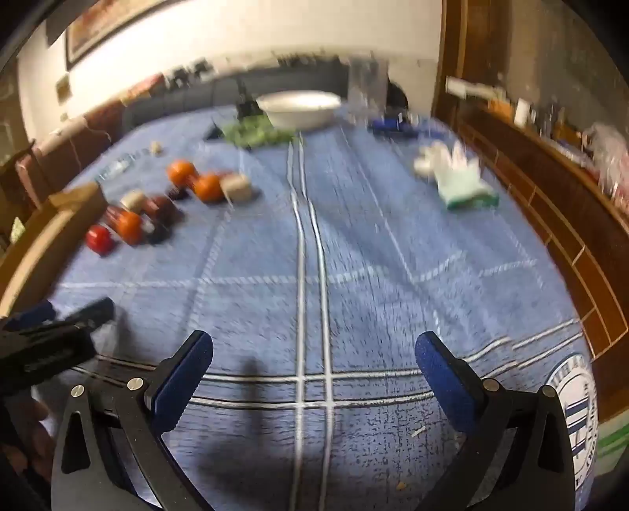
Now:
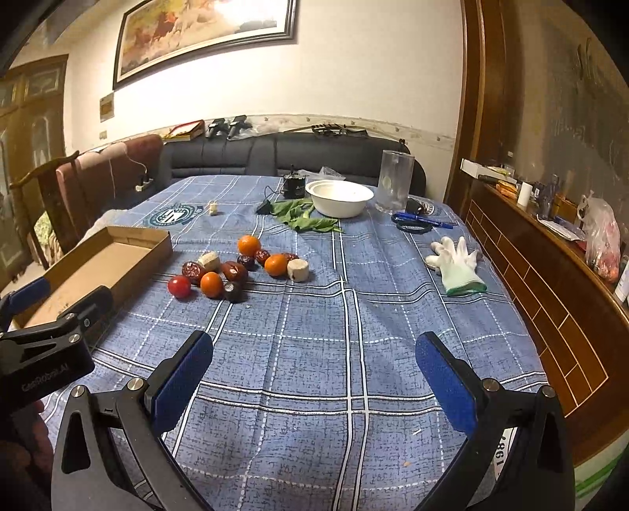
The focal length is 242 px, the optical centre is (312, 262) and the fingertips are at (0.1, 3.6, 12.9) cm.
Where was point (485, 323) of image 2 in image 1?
[505, 246]
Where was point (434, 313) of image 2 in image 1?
[435, 231]
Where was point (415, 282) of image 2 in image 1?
[403, 191]
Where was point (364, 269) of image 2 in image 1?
[330, 179]
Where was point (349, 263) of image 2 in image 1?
[309, 174]
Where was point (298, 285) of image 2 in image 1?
[238, 209]
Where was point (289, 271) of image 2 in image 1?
[224, 192]
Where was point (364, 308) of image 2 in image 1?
[327, 228]
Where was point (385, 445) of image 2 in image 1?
[366, 458]
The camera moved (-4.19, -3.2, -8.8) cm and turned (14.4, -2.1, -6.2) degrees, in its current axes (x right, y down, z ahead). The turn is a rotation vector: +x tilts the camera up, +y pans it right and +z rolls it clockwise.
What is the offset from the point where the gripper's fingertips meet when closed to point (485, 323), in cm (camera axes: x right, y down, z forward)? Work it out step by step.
Same point in image 1: (505, 246)
Lens distortion: too large to triangulate
Estimated depth ≈ 24.9 cm
Right of the camera ≈ 22.5 cm
Down from the camera ≈ 8.0 cm
Offset = (right, down, depth) − fingertips = (22.5, 8.0, 24.9) − (0.1, 3.6, 12.9) = (22.4, 4.4, 12.0) cm
Is that point where the fingertips would close? no
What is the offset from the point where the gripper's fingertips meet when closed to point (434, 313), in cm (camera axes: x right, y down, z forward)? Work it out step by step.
Same point in image 1: (435, 231)
Lens distortion: too large to triangulate
Estimated depth ≈ 25.5 cm
Right of the camera ≈ 14.4 cm
Down from the camera ≈ 6.1 cm
Offset = (right, down, depth) − fingertips = (14.4, 6.1, 25.5) − (0.1, 3.6, 12.9) = (14.3, 2.5, 12.6) cm
Is that point where the fingertips would close? no
